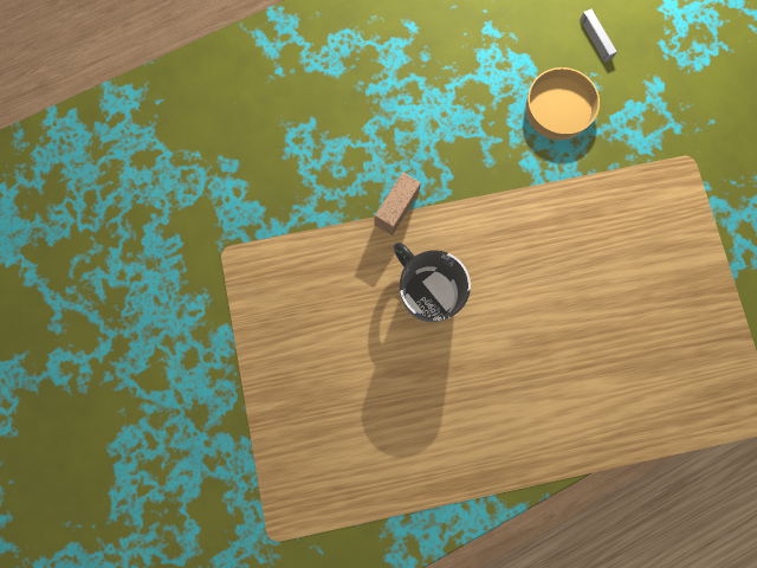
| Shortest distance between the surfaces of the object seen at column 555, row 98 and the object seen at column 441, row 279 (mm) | 207 |
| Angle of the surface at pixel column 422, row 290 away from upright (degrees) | 90 |
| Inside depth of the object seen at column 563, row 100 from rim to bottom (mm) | 17 |
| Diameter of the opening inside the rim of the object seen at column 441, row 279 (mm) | 70 |
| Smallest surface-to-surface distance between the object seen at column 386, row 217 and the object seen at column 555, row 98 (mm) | 163 |
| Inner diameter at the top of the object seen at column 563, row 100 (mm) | 82 |
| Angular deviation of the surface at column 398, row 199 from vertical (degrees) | 90 |
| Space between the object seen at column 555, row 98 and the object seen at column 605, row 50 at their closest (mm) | 46 |
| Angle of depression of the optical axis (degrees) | 80 |
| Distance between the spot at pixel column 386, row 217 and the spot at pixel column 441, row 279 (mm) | 99 |
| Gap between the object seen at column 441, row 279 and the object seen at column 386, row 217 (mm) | 20 |
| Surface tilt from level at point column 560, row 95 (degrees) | 0 |
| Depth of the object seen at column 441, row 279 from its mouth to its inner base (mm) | 65 |
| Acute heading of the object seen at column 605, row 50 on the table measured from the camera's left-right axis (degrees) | 65 |
